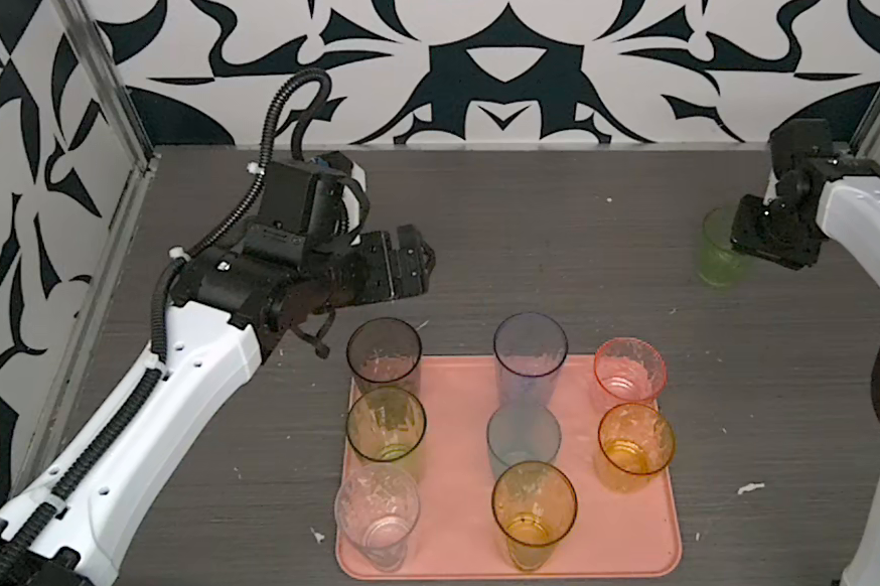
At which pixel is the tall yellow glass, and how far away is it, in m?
(530, 516), 0.852 m
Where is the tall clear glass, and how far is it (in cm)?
(379, 517), 85.1 cm
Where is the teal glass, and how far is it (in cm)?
(515, 435), 87.2 cm
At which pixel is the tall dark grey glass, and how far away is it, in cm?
(379, 348), 86.1 cm
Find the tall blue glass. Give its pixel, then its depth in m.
(528, 347), 0.860 m
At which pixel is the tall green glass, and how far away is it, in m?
(383, 416), 0.850 m
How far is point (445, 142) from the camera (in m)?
1.277
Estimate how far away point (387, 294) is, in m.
0.701
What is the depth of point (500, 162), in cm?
126.0
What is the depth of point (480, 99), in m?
1.212
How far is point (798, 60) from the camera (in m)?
1.171
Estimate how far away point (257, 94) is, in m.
1.203
